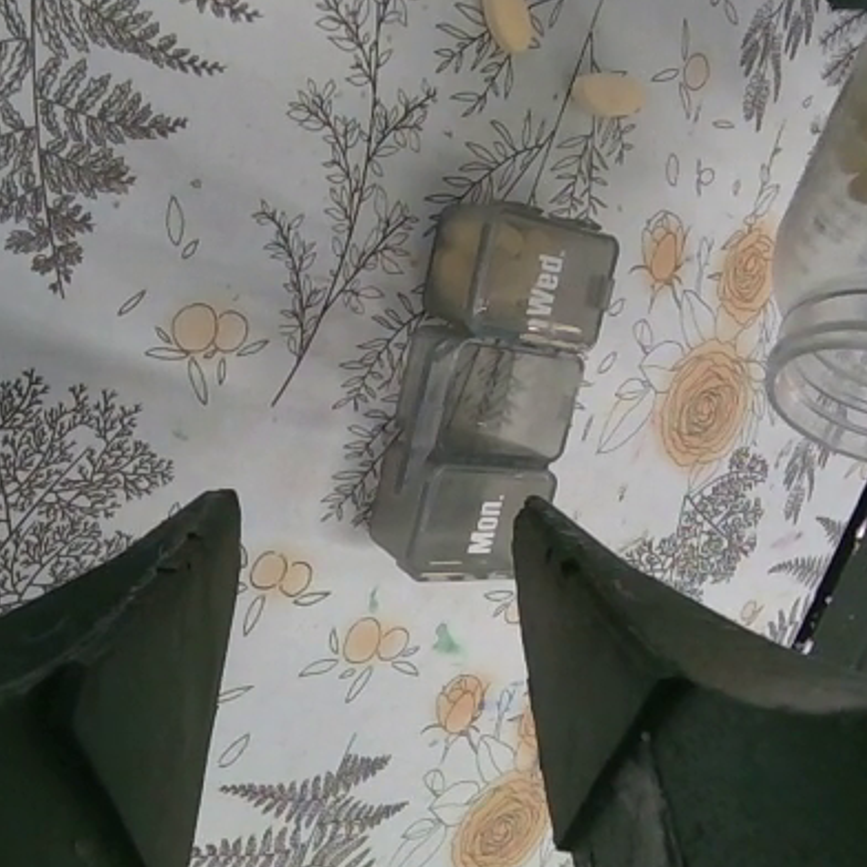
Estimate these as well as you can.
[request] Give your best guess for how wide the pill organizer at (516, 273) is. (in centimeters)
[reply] 3 centimeters
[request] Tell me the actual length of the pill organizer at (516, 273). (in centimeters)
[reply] 4 centimeters
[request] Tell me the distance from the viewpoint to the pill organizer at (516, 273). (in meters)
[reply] 0.19 meters
